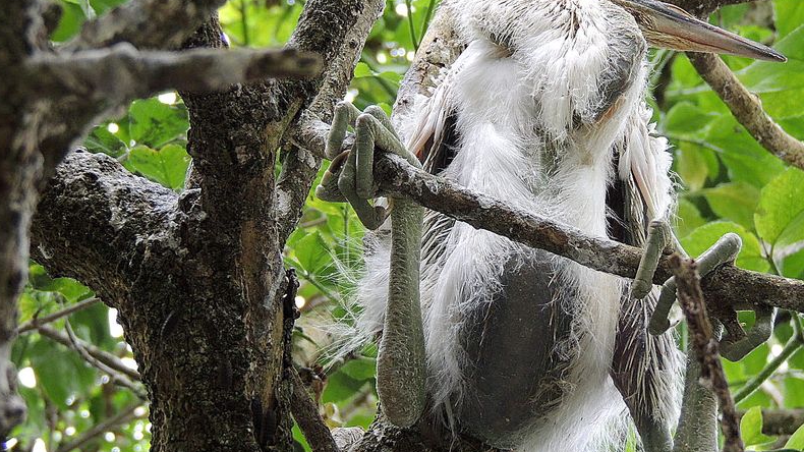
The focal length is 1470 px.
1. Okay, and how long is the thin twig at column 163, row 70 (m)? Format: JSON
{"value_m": 0.100}
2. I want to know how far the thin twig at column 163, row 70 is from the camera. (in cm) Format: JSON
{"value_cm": 50.0}
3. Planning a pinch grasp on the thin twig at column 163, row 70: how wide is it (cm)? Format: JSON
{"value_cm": 1.3}
